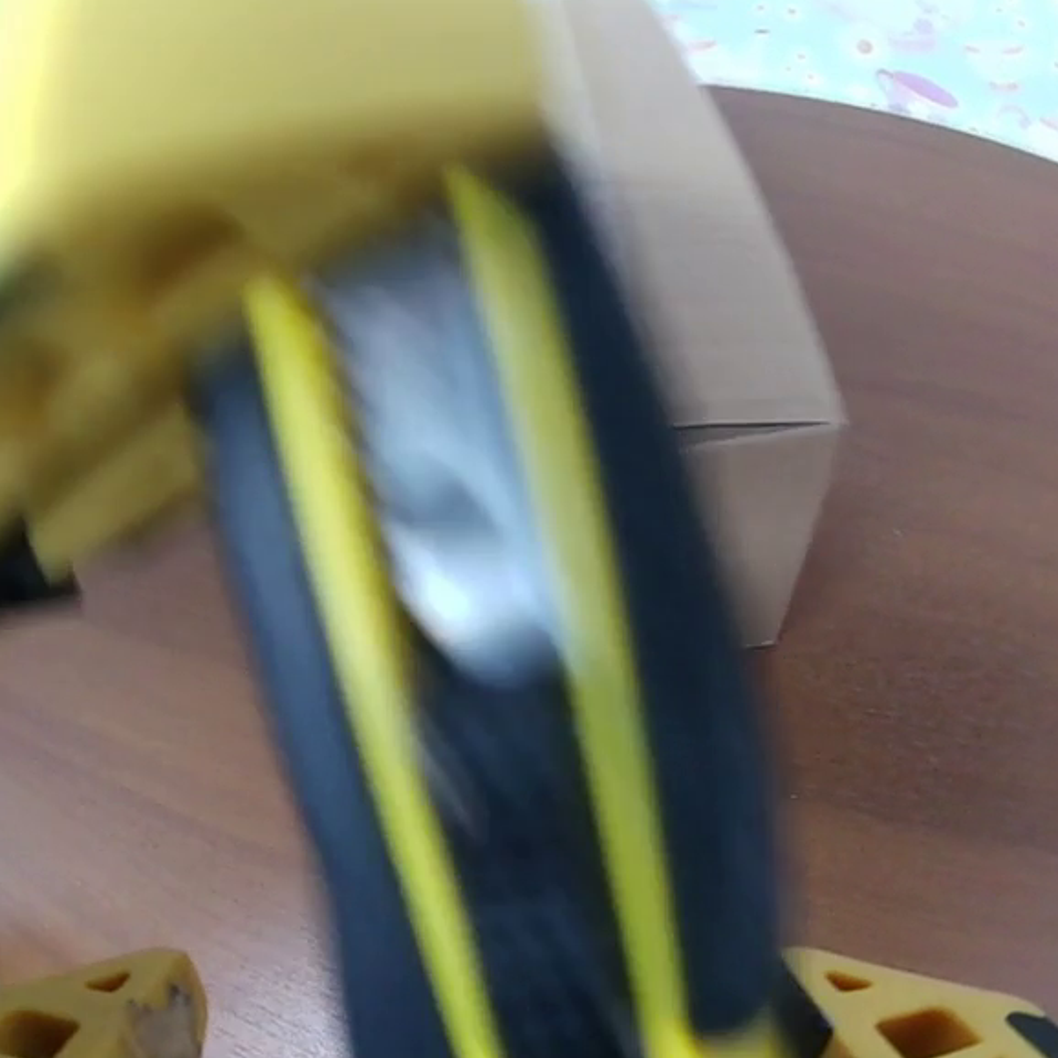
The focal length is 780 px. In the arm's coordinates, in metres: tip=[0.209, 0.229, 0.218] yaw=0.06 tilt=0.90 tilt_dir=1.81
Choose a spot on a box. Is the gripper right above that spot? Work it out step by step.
Box: pixel (678, 204)
Where the gripper would land: (505, 982)
Gap right in the image ≈ 0.045 m
Gap up in the image ≈ 0.179 m
Image right, in the arm's axes = (cos(yaw), sin(yaw)) = (cos(0.06), sin(0.06)) = (0.998, 0.060)
Image up, in the arm's axes = (-sin(yaw), cos(yaw)) = (-0.060, 0.998)
Move = gap right × image right + gap up × image up = 0.045 × (0.998, 0.060) + 0.179 × (-0.060, 0.998) = (0.034, 0.181) m
New position = tip + move = (0.209, 0.229) + (0.034, 0.181) = (0.243, 0.410) m
Length of the move = √(0.034² + 0.181²) = 0.184 m
Lined up (within 0.02 m)? 0.184 ≥ 0.02, so no
